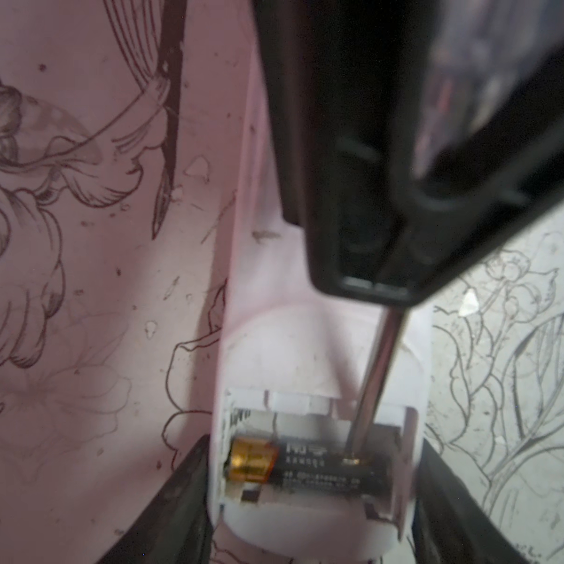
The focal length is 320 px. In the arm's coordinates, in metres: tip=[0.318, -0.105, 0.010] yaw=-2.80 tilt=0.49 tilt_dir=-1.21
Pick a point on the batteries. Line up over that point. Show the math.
Batteries: pixel (303, 466)
Spot straight below the gripper: (308, 458)
Error right in the picture ≈ -0.002 m
Error up in the picture ≈ 0.002 m
Picture right, in the arm's axes = (cos(yaw), sin(yaw)) = (cos(-2.80), sin(-2.80)) = (-0.942, -0.335)
Picture up, in the arm's axes = (-sin(yaw), cos(yaw)) = (0.335, -0.942)
Move = error right × picture right + error up × picture up = -0.002 × (-0.942, -0.335) + 0.002 × (0.335, -0.942) = (0.003, -0.001) m
Target = tip + move = (0.318, -0.105) + (0.003, -0.001) = (0.321, -0.106) m
Distance to move = √(0.003² + (-0.001)²) = 0.003 m
Lined up before moving (within 0.02 m)? 0.003 < 0.02, so yes
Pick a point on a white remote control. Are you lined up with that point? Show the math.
White remote control: pixel (317, 342)
Spot straight below the gripper: (308, 458)
Error right in the picture ≈ 0.002 m
Error up in the picture ≈ 0.034 m
Picture right, in the arm's axes = (cos(yaw), sin(yaw)) = (cos(-2.80), sin(-2.80)) = (-0.942, -0.335)
Picture up, in the arm's axes = (-sin(yaw), cos(yaw)) = (0.335, -0.942)
Move = error right × picture right + error up × picture up = 0.002 × (-0.942, -0.335) + 0.034 × (0.335, -0.942) = (0.010, -0.033) m
Target = tip + move = (0.318, -0.105) + (0.010, -0.033) = (0.328, -0.138) m
Distance to move = √(0.010² + (-0.033)²) = 0.034 m
Lined up (within 0.02 m)? 0.034 ≥ 0.02, so no
